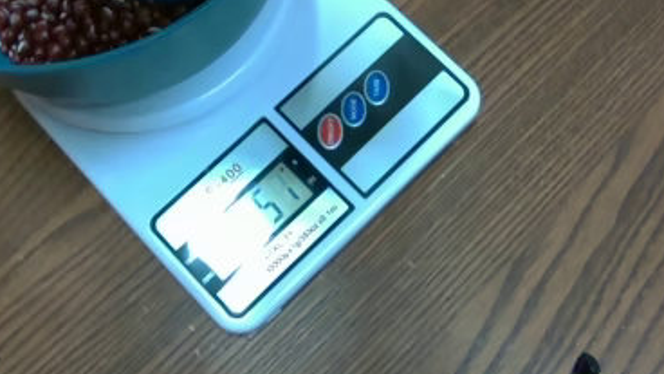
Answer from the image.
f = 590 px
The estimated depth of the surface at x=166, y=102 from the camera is 23.3 centimeters.
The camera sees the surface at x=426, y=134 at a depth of 25.6 centimeters.
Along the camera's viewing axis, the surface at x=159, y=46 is 17.9 centimeters out.
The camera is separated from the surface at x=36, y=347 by 24.5 centimeters.
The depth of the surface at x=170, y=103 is 23.4 centimeters.
